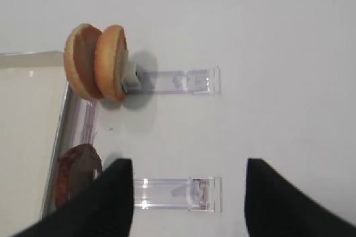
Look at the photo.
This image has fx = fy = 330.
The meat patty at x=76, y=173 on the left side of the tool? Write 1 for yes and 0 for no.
1

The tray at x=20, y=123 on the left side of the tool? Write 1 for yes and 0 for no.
1

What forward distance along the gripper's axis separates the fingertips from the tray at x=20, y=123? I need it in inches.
11.8 in

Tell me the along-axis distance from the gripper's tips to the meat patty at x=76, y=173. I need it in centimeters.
17.3 cm

